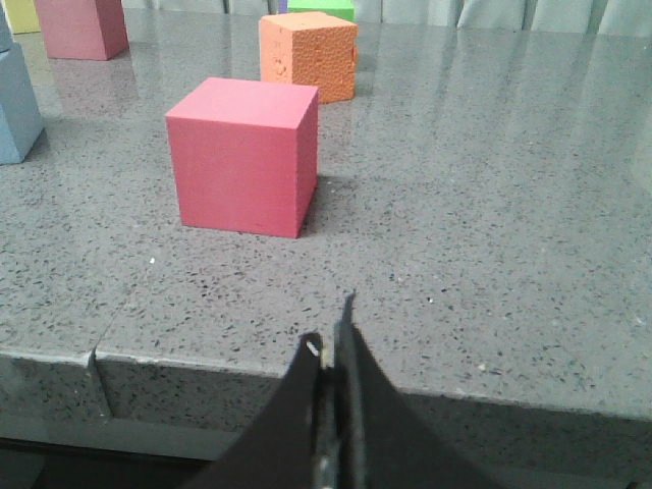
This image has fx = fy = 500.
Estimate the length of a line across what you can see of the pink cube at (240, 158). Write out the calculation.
Actual size ≈ 8.1 cm
Opposite edges: (234, 229), (247, 81)
Size in pixels = sqrt((247 - 234)^2 + (229 - 81)^2) = 149 px
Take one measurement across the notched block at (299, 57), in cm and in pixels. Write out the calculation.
Actual size ≈ 8.3 cm
Opposite edges: (260, 57), (356, 57)
Size in pixels = 356 - 260 = 96 px
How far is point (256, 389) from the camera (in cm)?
18.8
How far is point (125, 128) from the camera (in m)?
0.37
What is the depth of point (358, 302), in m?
0.22
